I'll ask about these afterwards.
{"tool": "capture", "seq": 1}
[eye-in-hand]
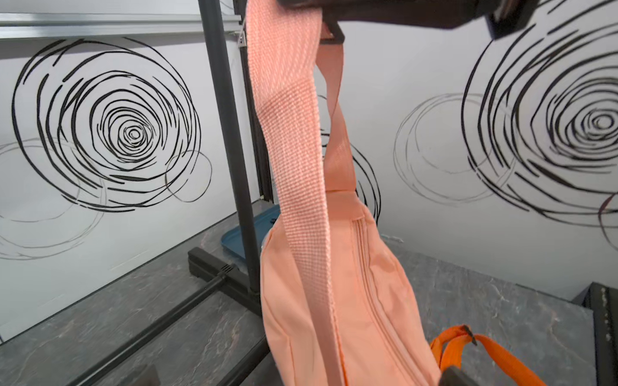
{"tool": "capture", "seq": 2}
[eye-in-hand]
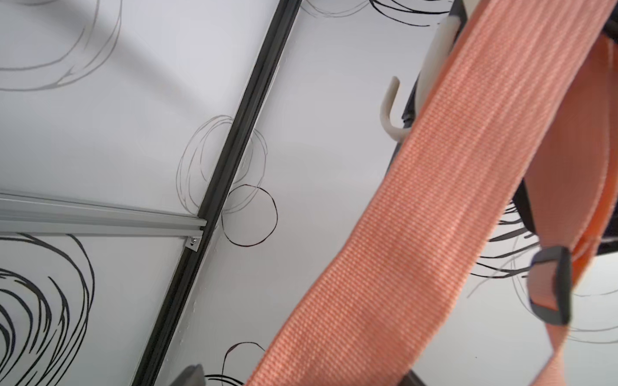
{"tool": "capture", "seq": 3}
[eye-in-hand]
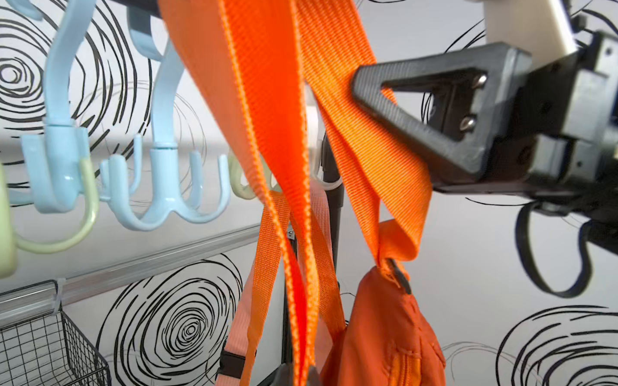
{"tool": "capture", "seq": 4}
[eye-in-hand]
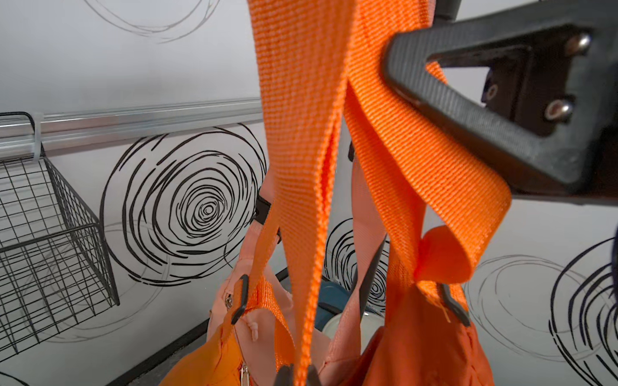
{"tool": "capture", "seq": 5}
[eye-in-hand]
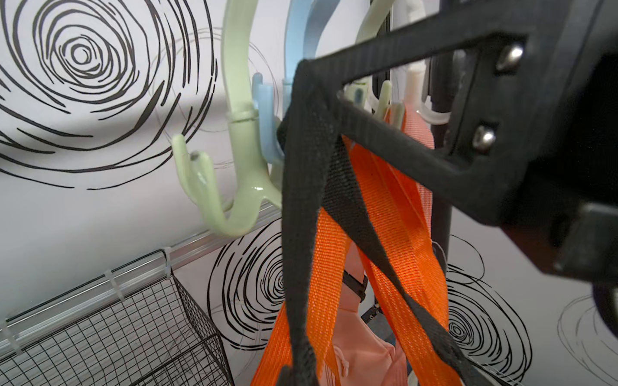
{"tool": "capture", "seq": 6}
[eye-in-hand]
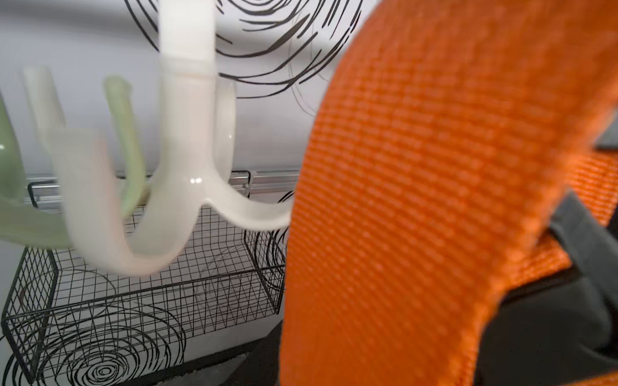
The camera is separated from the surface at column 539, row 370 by 8 centimetres.
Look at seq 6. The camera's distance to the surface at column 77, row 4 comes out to 29 centimetres.
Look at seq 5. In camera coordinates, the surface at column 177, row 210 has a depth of 44 centimetres.
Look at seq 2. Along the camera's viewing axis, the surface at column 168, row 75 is 39 centimetres out.
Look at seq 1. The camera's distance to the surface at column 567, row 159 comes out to 44 centimetres.
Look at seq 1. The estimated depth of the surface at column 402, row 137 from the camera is 58 centimetres.
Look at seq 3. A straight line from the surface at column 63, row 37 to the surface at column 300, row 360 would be 15 centimetres long.
